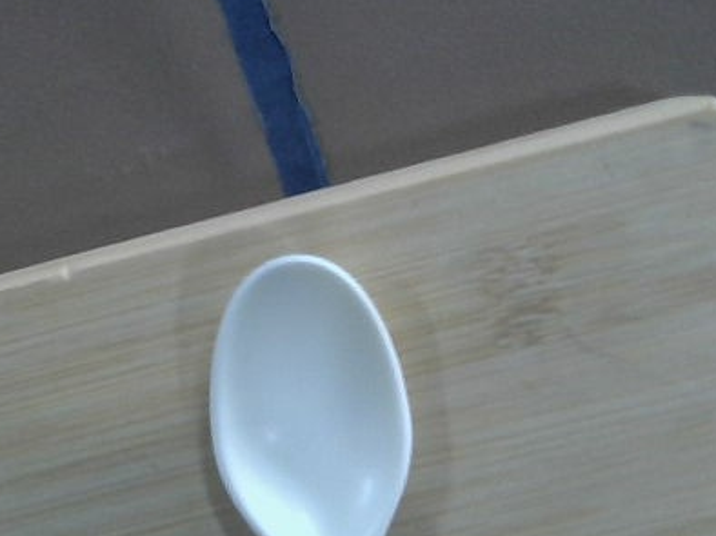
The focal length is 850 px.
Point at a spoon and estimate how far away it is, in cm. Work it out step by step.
Pixel: (308, 393)
Edge pixels: (217, 456), (409, 440)
Apparent size = √((409 − 217)² + (456 − 440)²) = 193 px
True size ≈ 3.4 cm
Distance from the camera = focal length × true size / apparent size = 850 × 3.4 / 193 = 15.0 cm
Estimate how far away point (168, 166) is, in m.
0.165
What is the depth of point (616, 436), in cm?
15.1
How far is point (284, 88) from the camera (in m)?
0.164
